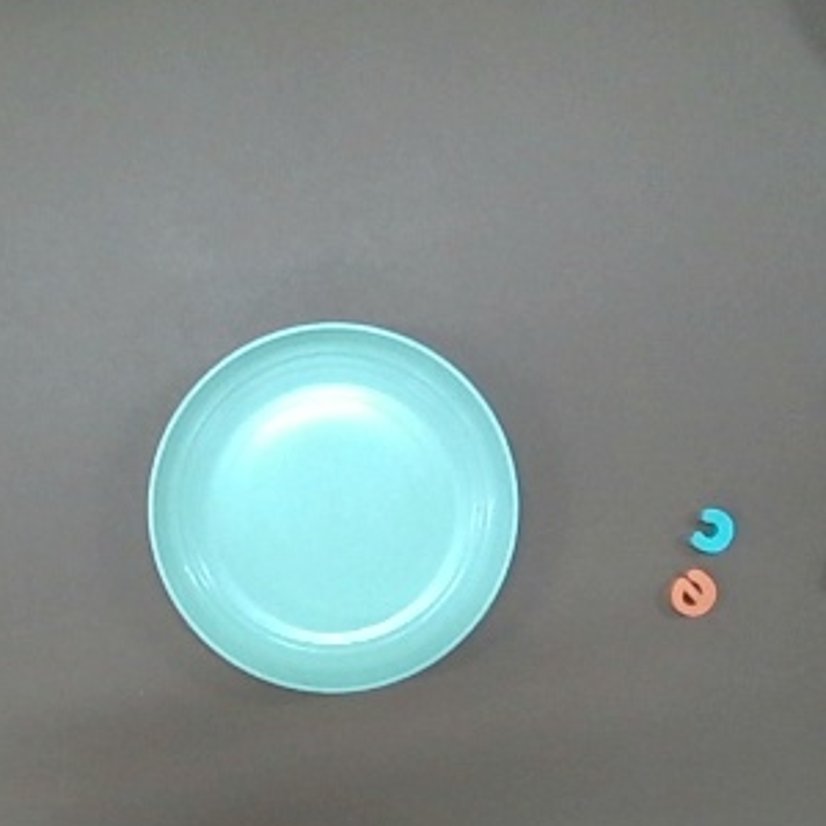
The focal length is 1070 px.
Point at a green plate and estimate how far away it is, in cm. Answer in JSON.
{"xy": [331, 507], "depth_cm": 58.8}
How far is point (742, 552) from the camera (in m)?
0.601
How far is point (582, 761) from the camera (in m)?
0.612
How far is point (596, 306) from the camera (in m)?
0.585
